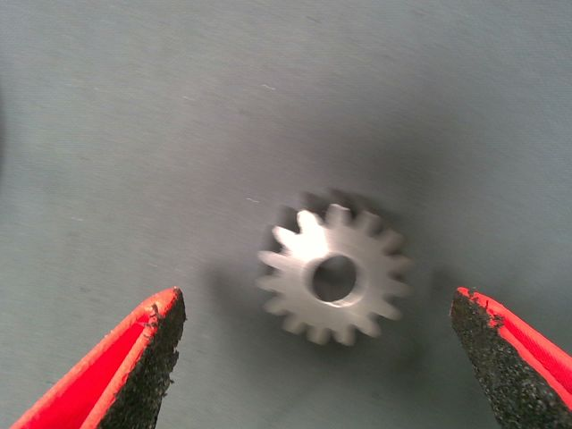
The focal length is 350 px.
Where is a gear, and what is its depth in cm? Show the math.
Pixel: (320, 241)
Opposite edges: (331, 333), (336, 204)
Span in pixels = sqrt((336 - 331)^2 + (333 - 204)^2) = 129 px
Actual span ≈ 3.7 cm
Distance = focal length * actual span / span in pixels = 350 * 3.7 / 129 = 10.0 cm
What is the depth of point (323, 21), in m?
0.101
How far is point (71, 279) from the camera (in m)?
0.125
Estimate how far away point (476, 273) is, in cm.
11.8
